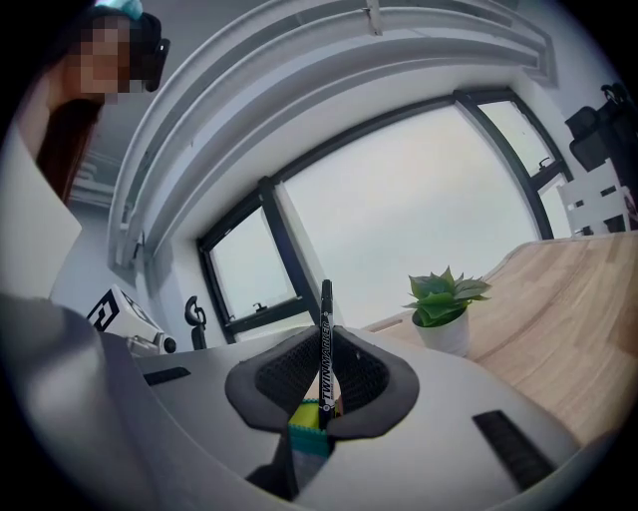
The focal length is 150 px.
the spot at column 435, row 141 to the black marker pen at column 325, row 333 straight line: 1250 millimeters
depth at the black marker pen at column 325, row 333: 107 millimeters
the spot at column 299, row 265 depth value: 866 millimeters
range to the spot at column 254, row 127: 714 millimeters
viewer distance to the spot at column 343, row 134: 834 millimeters
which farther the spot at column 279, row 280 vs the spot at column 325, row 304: The spot at column 279, row 280
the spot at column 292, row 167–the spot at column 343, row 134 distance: 407 millimeters
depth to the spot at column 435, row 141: 722 millimeters
